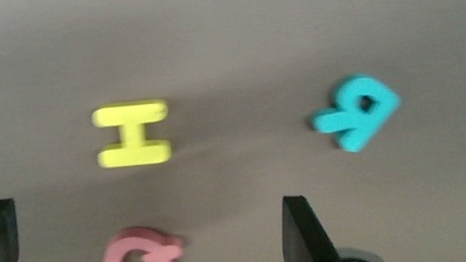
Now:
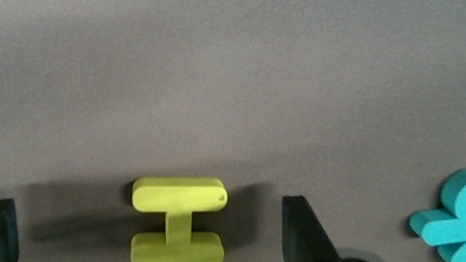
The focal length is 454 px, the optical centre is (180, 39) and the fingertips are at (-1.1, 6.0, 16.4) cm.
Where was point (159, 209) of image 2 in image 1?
[116, 123]
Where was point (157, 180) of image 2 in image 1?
[115, 103]
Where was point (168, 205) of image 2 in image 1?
[123, 120]
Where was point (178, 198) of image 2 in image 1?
[130, 114]
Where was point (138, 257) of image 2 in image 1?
[104, 159]
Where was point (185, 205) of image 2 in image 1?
[136, 119]
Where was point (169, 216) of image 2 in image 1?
[125, 128]
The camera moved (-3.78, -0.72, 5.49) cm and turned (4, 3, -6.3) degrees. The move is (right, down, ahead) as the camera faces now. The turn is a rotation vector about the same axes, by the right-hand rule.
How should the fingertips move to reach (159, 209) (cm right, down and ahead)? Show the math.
Match in image 1: (116, 123)
Lens distortion: small
With the camera's turn undone = (116, 123) rotated by (-4, -3, 6.3) degrees = (80, 148)
Parallax in x = 80 - 159 = -79 px
Pixels from centre = 80 - 180 = -100 px
Depth = (focal length × move right - pixels from centre × move ahead) / parallax = (454 × (-3.78) - (-100) × 5.49) / (-79) = (-1716.12 - (-549)) / (-79) = -1167.12 / (-79) = 14.8 cm
Right of the camera = (x - centre x) × depth / focal length = (159 - 180) × 14.8 / 454 = -0.7 cm
Down from the camera = (y - centre y) × depth / focal length = (209 - 39) × 14.8 / 454 = 5.5 cm
From the fingertips = (right, down, depth) - fingertips = (-0.7, 5.5, 14.8) - (-1.1, 6.0, 16.4) = (0.4, -0.5, -1.6) cm
Is that point where the fingertips would close? yes
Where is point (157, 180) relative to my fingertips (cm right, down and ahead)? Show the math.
Match in image 1: (115, 103)
Lens distortion: small
With the camera's turn undone = (115, 103) rotated by (-4, -3, 6.3) degrees = (81, 127)
Parallax in x = 81 - 157 = -76 px
Pixels from centre = 81 - 180 = -99 px
Depth = (focal length × move right - pixels from centre × move ahead) / parallax = (454 × (-3.78) - (-99) × 5.49) / (-76) = (-1716.12 - (-543.51)) / (-76) = -1172.61 / (-76) = 15.4 cm
Right of the camera = (x - centre x) × depth / focal length = (157 - 180) × 15.4 / 454 = -0.8 cm
Down from the camera = (y - centre y) × depth / focal length = (180 - 39) × 15.4 / 454 = 4.8 cm
From the fingertips = (right, down, depth) - fingertips = (-0.8, 4.8, 15.4) - (-1.1, 6.0, 16.4) = (0.3, -1.2, -1.0) cm
Is that point where the fingertips would close? maybe
